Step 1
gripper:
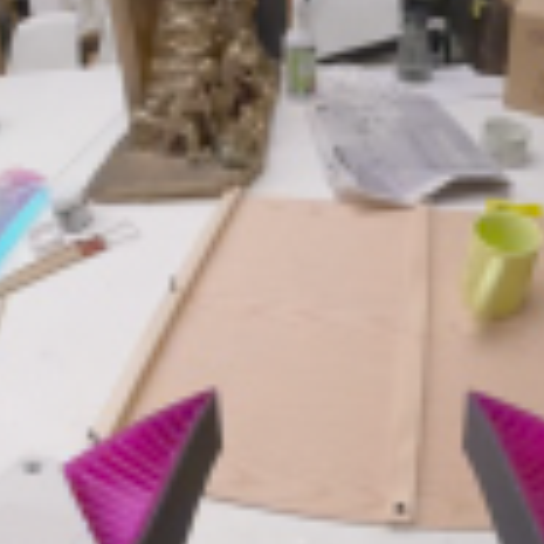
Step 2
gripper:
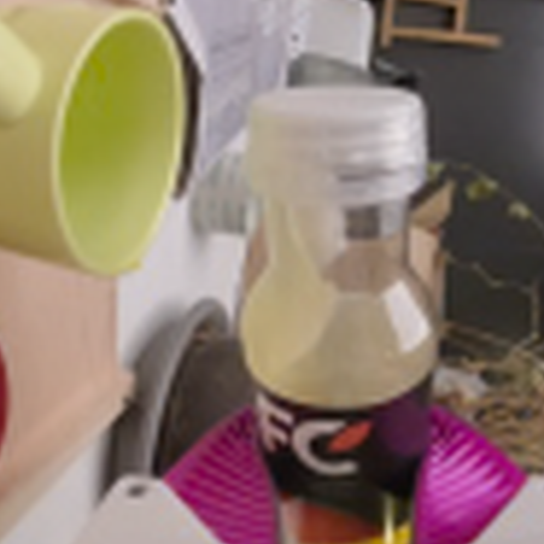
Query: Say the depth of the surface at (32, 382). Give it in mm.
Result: 257 mm
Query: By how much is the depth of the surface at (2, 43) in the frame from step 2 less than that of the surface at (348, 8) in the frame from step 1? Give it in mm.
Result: 1681 mm
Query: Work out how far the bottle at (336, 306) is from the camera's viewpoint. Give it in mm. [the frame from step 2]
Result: 97 mm
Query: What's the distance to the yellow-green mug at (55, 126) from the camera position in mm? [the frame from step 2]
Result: 106 mm
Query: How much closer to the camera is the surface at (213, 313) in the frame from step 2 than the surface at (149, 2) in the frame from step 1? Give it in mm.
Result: 356 mm
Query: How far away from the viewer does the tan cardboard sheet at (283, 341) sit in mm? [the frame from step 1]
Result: 547 mm
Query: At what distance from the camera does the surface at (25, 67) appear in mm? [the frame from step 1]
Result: 1986 mm
